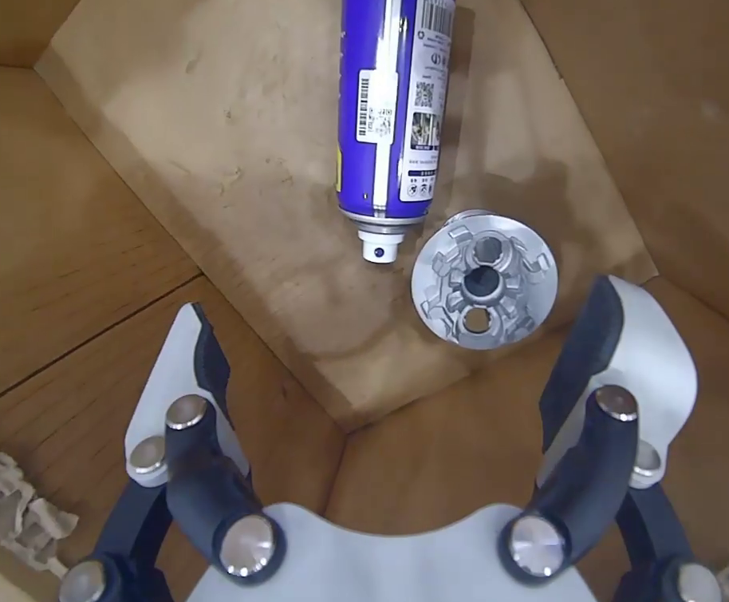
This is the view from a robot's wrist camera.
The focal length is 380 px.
the blue spray can located at (393, 108) distance from viewpoint:
14.4 centimetres
line length point (46, 565) to the blue spray can located at (393, 108):
19.3 centimetres
point (213, 205) camera depth:
22.3 centimetres
point (46, 384) distance from lens:
15.7 centimetres
line length point (213, 205) to point (49, 492):
14.3 centimetres
estimated 3D distance, point (76, 346) to point (54, 474):
4.9 centimetres
point (270, 14) range from camera:
17.3 centimetres
range to point (49, 492):
14.4 centimetres
